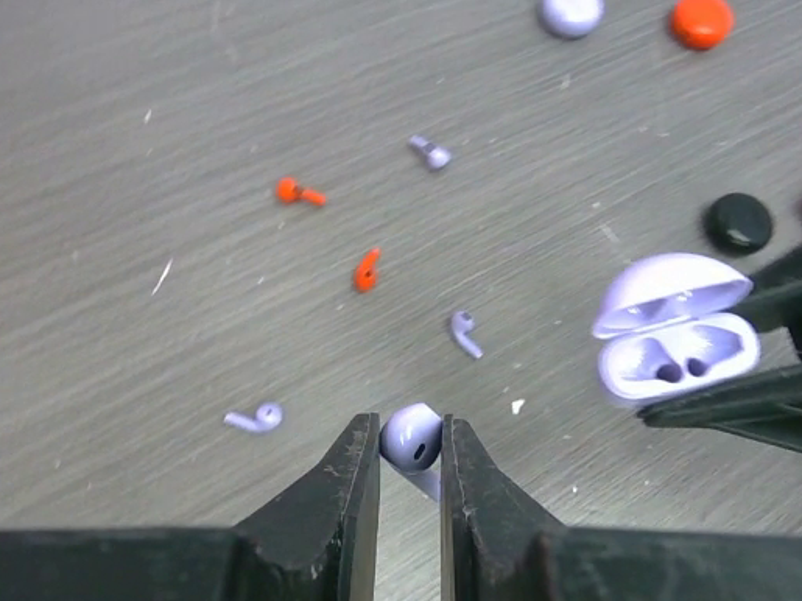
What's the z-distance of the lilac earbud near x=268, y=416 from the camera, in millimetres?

It's 360 millimetres away.

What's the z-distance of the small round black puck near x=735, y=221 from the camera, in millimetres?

It's 444 millimetres away.

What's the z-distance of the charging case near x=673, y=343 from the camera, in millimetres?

It's 184 millimetres away.

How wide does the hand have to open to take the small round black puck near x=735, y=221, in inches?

About 1.9 inches, judging by the image.

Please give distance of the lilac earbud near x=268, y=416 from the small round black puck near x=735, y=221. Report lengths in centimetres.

It's about 35.8 centimetres.

